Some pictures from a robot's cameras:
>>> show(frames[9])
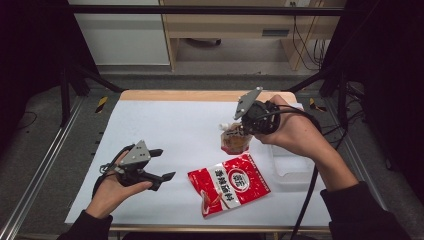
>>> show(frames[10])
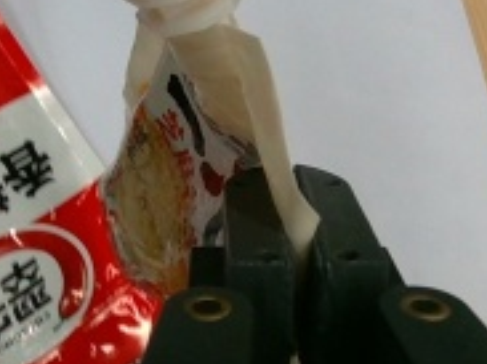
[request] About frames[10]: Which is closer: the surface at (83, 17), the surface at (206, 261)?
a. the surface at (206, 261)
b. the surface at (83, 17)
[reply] a.
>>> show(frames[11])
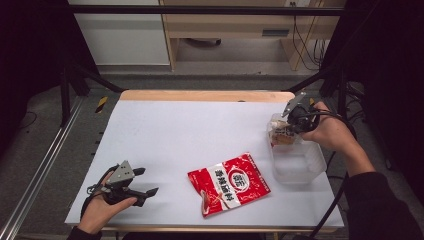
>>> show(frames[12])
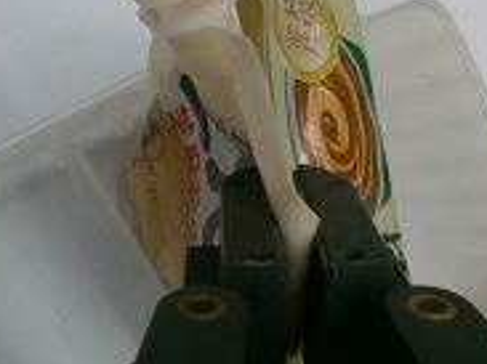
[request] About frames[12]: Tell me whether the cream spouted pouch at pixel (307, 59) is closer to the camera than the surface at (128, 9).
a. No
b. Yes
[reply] b.
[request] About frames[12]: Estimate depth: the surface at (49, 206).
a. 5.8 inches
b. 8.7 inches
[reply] b.
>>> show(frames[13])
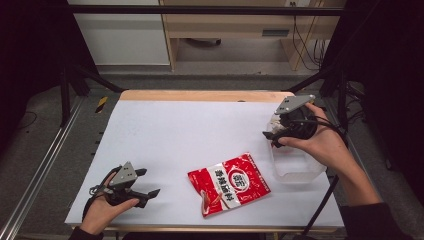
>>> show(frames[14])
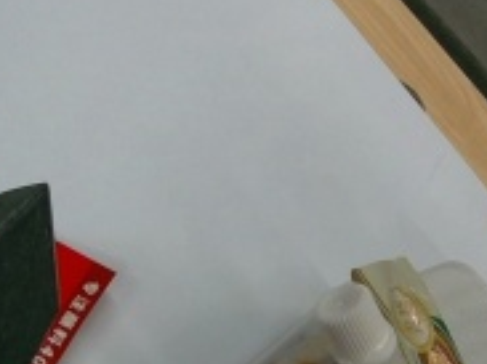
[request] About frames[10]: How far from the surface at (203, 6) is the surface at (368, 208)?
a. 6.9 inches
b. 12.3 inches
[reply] b.
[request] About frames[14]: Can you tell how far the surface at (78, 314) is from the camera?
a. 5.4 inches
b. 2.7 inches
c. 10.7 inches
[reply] c.
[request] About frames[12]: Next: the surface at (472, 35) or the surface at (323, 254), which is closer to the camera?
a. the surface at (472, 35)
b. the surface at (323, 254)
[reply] b.
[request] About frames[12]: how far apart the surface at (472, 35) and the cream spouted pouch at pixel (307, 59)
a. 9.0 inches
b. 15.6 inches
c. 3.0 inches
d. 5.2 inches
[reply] a.
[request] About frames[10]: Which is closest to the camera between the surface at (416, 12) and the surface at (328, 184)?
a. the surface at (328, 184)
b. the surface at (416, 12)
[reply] a.
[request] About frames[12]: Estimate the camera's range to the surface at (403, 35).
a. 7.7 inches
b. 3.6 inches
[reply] a.
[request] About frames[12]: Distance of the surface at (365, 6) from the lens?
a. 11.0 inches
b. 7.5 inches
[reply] a.
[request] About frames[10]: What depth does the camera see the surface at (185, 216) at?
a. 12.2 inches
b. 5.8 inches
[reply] b.
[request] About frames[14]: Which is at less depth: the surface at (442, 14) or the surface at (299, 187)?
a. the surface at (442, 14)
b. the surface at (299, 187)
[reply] b.
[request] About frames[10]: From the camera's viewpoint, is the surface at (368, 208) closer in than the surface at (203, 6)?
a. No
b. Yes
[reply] a.
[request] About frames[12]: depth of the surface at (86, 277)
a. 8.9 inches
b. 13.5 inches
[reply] a.
